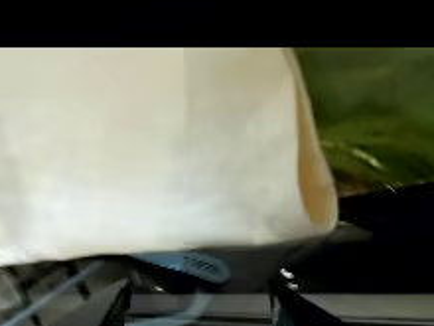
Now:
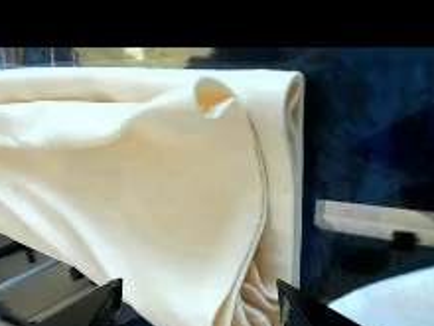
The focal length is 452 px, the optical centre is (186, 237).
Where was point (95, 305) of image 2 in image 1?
on the gripper
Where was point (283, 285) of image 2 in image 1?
on the gripper
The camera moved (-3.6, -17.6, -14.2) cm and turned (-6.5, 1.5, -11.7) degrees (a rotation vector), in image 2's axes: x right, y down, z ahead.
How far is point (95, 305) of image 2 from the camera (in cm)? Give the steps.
Match in image 1: it moves with the camera, so can't triangulate
Depth ≈ 14.1 cm
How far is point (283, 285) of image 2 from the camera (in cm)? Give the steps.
Match in image 1: it moves with the camera, so can't triangulate
Depth ≈ 15.9 cm
